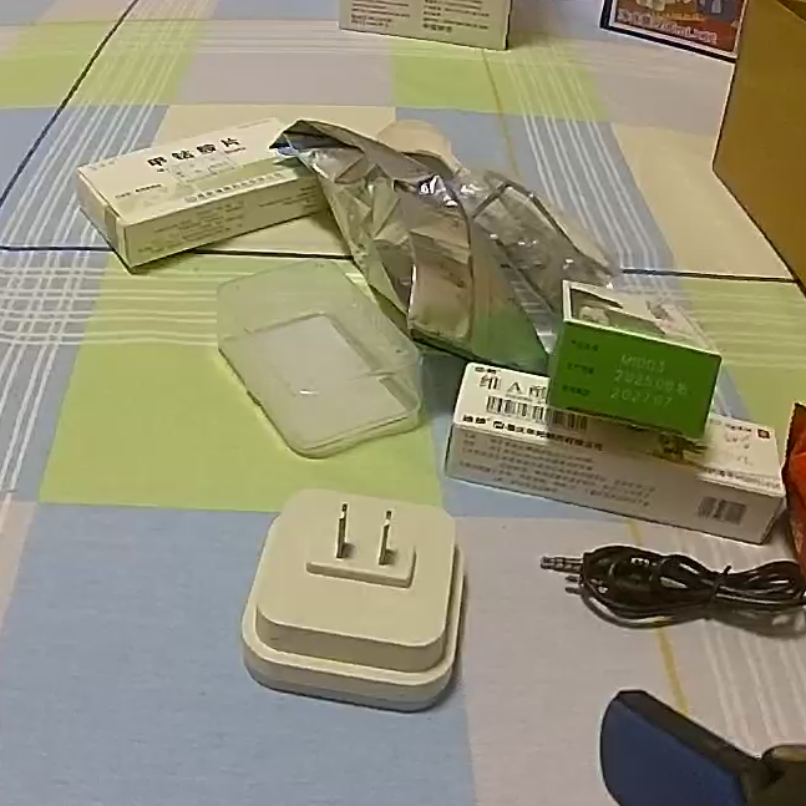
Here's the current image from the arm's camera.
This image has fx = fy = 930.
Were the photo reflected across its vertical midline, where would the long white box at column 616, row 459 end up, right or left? left
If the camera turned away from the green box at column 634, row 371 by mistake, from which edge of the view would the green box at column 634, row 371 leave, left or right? right
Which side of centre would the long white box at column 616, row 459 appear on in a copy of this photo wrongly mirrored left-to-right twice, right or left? right
